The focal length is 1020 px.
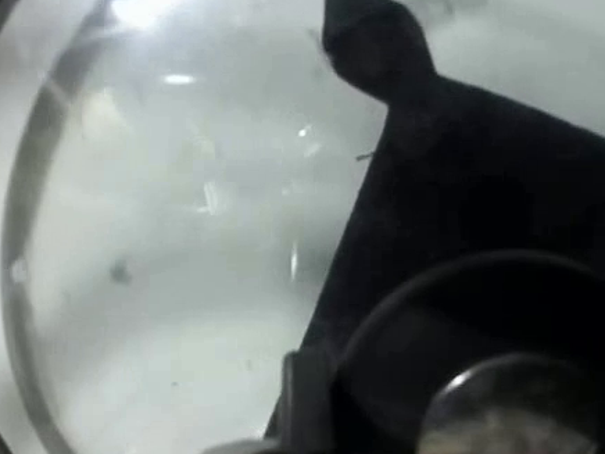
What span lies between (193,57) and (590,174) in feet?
0.282

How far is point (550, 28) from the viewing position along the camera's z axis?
0.208 meters

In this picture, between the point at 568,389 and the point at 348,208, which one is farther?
the point at 348,208

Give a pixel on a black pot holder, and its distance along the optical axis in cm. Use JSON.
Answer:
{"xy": [484, 171], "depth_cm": 21.2}

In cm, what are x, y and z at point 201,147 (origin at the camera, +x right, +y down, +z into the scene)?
(-2.0, -1.6, 20.5)

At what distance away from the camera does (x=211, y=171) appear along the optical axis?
0.679 ft

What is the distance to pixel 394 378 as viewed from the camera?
0.495ft

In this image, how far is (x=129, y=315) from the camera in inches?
8.50

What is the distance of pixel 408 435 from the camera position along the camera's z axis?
15.0 centimetres

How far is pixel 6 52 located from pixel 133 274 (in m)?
0.051

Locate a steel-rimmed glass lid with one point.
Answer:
[138,310]

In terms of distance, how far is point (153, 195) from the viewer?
0.207 meters

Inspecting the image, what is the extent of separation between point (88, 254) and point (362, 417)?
8.1 cm

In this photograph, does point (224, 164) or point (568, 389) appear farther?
point (224, 164)

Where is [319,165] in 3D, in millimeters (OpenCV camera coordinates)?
(4, -12, 210)

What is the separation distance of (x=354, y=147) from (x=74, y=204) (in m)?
0.058

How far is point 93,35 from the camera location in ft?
0.641

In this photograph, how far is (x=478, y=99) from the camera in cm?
20.8

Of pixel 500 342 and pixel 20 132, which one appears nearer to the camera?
pixel 500 342
